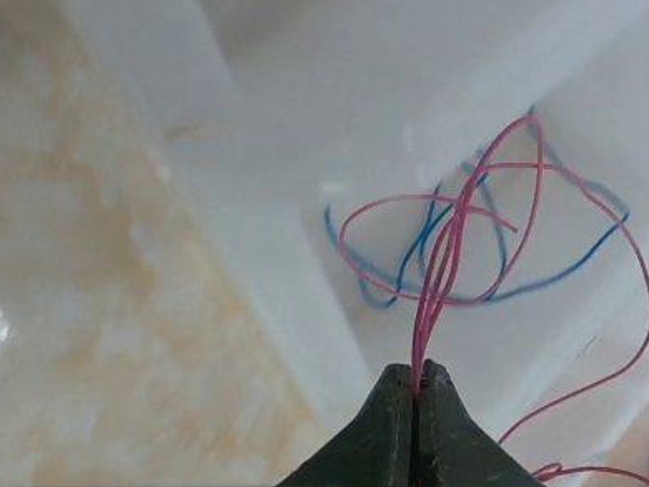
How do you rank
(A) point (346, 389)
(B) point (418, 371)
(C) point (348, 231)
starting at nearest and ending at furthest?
(B) point (418, 371) → (A) point (346, 389) → (C) point (348, 231)

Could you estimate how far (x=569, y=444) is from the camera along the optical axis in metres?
0.321

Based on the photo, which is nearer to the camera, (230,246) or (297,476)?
(297,476)

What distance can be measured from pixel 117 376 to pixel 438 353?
0.113 meters

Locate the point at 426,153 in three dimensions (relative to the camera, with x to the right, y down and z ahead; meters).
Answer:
(0.025, -0.021, 0.155)

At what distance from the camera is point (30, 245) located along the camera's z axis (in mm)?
189

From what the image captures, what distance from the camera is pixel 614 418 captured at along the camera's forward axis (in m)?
0.325

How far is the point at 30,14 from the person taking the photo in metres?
0.171

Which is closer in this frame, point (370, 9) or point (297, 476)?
point (297, 476)

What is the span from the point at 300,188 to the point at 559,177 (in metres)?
0.160

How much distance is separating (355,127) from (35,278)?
0.334 ft

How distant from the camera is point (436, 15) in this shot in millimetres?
178

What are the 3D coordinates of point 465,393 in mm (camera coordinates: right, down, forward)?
(51, 55, 231)

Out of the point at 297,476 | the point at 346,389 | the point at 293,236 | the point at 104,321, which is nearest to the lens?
the point at 297,476

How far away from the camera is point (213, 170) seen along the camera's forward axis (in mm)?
171

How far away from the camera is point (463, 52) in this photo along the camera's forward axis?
0.536ft

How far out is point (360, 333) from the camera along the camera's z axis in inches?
10.08

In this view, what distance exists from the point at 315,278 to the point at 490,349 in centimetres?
8.5

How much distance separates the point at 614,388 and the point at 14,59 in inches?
12.21

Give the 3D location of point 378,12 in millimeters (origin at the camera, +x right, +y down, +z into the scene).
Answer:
(16, -66, 190)

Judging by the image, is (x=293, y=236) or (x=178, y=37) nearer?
(x=178, y=37)

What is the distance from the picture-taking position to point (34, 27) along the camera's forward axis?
172 mm

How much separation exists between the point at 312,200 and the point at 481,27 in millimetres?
63
